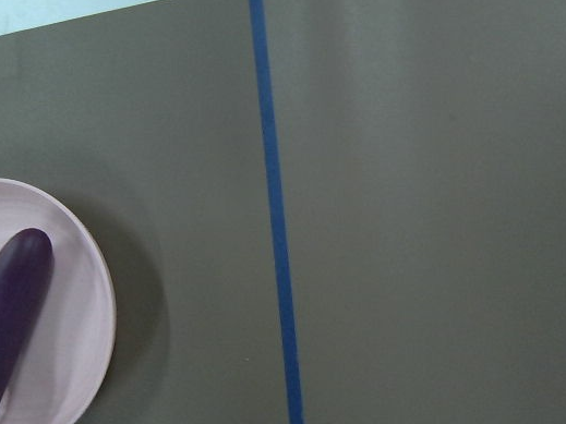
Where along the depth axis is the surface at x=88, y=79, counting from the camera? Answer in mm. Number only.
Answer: 384
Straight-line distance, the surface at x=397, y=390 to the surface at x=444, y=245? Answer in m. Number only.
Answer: 0.100
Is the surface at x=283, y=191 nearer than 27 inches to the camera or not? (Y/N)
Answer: Y.
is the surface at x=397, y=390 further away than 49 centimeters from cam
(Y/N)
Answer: N.
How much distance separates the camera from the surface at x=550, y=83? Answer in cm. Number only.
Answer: 31.0
